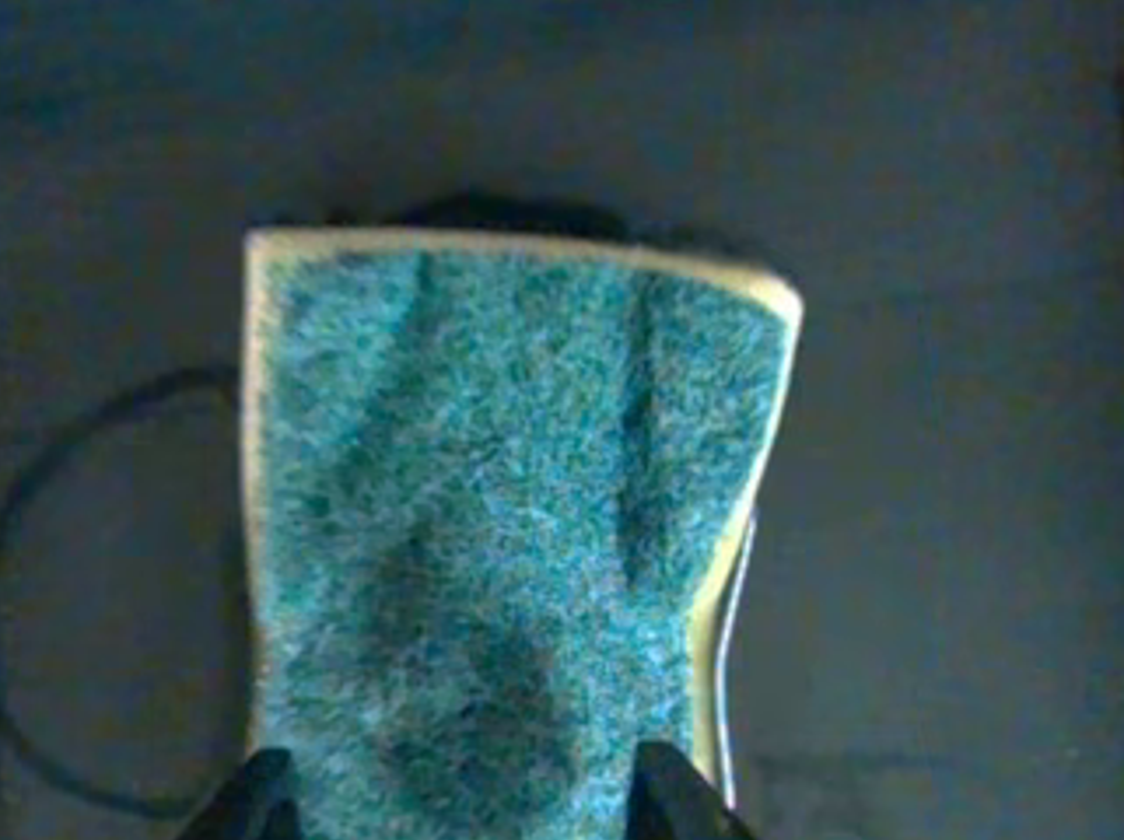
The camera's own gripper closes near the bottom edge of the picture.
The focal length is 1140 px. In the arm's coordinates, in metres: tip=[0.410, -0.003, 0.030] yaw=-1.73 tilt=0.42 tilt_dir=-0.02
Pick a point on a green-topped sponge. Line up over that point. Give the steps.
Green-topped sponge: at (505, 505)
Spot straight below the gripper: (472, 747)
Error right in the image ≈ 0.002 m
Error up in the image ≈ 0.024 m
Image right, in the arm's axes = (cos(yaw), sin(yaw)) = (cos(-1.73), sin(-1.73)) = (-0.159, -0.987)
Image up, in the arm's axes = (-sin(yaw), cos(yaw)) = (0.987, -0.159)
Move = error right · image right + error up · image up = 0.002 · (-0.159, -0.987) + 0.024 · (0.987, -0.159) = (0.023, -0.006) m
Goal = tip + move = (0.410, -0.003) + (0.023, -0.006) = (0.433, -0.009) m
Distance to move = √(0.023² + (-0.006)²) = 0.024 m
Lined up to begin with (within 0.02 m)? 0.024 ≥ 0.02, so no
